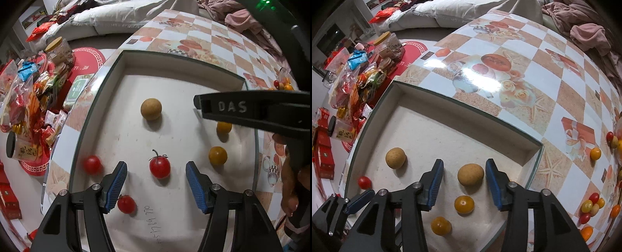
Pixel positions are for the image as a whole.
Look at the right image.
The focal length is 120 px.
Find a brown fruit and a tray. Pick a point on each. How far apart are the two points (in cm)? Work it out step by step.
Brown fruit: pixel (470, 174), depth ~ 10.5 cm
Tray: pixel (435, 101), depth ~ 13.9 cm
Offset across the image ~ 8.7 cm
Depth offset = 13.9 - 10.5 = 3.4 cm
Straight-line distance = sqrt(offset across the image**2 + depth offset**2) = sqrt(8.7**2 + 3.4**2) = 9.3 cm
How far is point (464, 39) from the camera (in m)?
0.199
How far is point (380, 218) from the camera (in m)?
0.040
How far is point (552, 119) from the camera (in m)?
0.134
